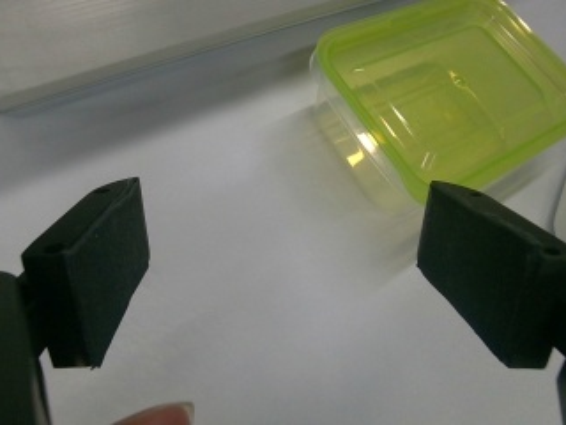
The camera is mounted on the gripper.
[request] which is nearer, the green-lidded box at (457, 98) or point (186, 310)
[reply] point (186, 310)
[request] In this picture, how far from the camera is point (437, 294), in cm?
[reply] about 21.6 centimetres
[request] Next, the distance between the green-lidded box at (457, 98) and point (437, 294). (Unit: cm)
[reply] about 12.5 centimetres
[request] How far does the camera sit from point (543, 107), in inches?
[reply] about 9.6 inches
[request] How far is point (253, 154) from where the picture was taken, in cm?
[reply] about 22.3 centimetres
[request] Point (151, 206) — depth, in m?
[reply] about 0.195 metres
